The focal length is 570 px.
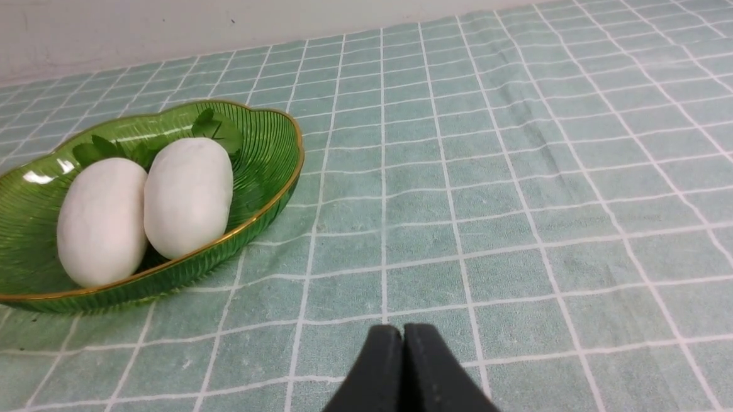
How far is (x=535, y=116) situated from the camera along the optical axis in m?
0.477

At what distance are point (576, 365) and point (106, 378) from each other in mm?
246

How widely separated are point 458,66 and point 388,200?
250 millimetres

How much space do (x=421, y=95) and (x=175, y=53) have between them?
0.394 meters

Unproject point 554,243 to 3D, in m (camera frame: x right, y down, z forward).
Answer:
(0.113, 0.023, 0.341)

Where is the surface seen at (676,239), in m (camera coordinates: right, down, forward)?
(0.179, 0.019, 0.326)

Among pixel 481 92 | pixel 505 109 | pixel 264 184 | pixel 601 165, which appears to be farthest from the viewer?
pixel 481 92

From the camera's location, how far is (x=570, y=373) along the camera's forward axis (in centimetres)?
26.5

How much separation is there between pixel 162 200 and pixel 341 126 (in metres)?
0.206

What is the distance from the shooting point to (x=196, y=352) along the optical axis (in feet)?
1.043

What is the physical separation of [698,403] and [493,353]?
0.090 metres

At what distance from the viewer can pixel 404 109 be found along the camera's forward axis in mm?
537

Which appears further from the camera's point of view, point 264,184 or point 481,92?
point 481,92

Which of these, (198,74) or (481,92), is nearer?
(481,92)

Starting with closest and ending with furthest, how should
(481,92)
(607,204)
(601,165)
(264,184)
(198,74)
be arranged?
(607,204) < (601,165) < (264,184) < (481,92) < (198,74)

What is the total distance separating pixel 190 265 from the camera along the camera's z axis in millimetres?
335

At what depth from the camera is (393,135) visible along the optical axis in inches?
19.49

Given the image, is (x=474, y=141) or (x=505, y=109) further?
(x=505, y=109)

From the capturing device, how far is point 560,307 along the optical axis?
11.77 inches

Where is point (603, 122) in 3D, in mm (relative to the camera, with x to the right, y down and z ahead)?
(187, -66, 450)

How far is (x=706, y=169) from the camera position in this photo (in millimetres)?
376

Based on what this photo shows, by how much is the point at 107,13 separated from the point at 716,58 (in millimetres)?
696

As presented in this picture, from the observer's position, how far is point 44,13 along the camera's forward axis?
74.6 cm
